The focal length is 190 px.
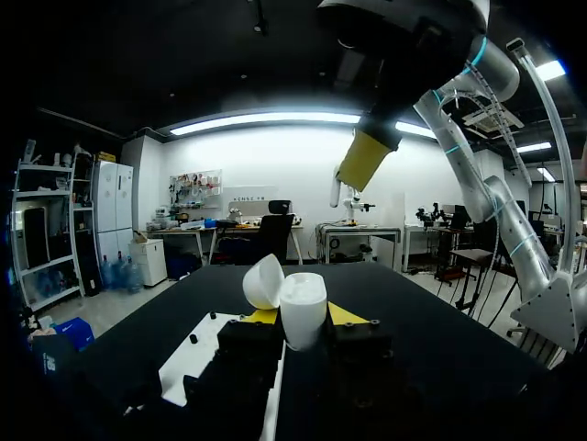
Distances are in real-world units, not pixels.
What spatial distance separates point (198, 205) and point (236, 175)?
34.28 inches

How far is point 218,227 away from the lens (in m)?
2.503

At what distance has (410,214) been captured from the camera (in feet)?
10.553

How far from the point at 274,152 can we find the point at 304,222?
1299mm

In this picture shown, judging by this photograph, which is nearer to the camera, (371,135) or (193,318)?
(371,135)

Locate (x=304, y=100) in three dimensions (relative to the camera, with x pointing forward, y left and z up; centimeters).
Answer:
(282.0, 3.6, 227.2)

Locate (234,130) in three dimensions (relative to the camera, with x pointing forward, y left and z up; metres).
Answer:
(3.010, 1.324, 1.845)

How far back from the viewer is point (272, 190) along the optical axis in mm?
3102

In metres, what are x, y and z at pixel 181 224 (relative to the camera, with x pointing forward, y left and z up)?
(2.475, 1.894, 0.101)

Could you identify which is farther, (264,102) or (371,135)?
(264,102)

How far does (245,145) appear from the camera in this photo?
119.55 inches

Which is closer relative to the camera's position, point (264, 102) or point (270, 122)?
point (264, 102)

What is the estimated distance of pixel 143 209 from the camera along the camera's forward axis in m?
2.530

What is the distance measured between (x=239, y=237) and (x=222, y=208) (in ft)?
2.482

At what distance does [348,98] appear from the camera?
2745 mm

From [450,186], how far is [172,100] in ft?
18.797

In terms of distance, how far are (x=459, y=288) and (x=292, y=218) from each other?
2.377m

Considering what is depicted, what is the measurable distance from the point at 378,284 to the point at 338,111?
291.5cm

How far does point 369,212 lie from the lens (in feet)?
10.441

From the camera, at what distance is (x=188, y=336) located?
0.772 feet

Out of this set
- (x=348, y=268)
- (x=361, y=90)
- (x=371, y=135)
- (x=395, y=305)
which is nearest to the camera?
(x=371, y=135)

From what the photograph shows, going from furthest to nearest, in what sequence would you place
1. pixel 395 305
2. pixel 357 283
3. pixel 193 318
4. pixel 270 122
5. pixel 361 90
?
pixel 270 122
pixel 361 90
pixel 357 283
pixel 395 305
pixel 193 318

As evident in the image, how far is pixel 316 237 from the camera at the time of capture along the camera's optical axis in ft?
10.142
